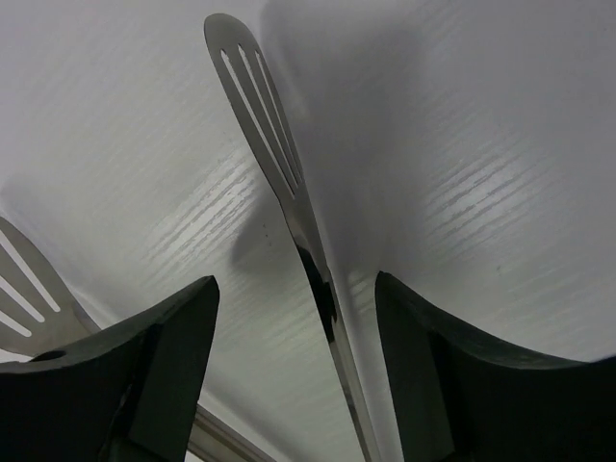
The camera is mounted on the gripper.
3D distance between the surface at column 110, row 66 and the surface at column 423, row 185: 12.0 centimetres
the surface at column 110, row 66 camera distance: 13.5 centimetres
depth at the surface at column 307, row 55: 12.6 centimetres
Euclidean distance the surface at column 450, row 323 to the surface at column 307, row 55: 9.5 centimetres
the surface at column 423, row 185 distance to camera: 13.8 centimetres
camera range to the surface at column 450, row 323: 9.3 centimetres
